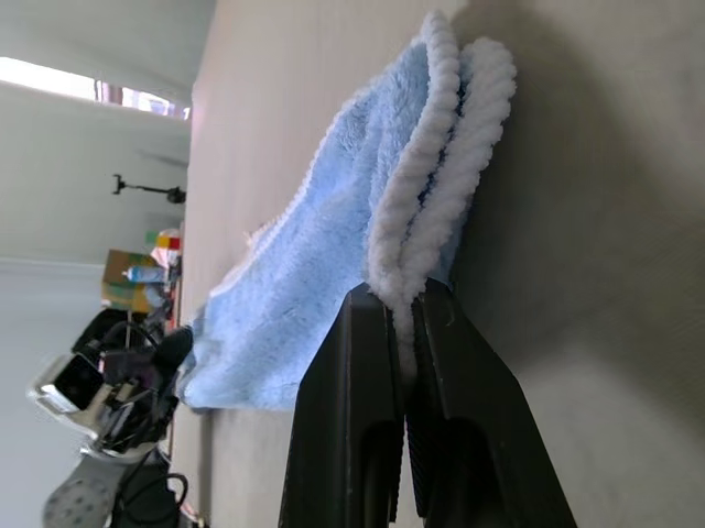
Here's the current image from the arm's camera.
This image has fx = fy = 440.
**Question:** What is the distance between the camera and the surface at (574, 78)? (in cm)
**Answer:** Approx. 8.7 centimeters.

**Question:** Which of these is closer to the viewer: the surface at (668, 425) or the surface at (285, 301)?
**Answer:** The surface at (668, 425).

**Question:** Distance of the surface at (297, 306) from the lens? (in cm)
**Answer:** Approx. 15.6 centimeters.

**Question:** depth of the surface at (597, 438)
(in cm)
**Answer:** Approx. 8.0 centimeters.

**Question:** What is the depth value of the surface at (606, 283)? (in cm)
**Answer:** Approx. 7.9 centimeters.

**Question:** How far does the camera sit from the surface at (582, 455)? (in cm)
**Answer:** Approx. 8.2 centimeters.

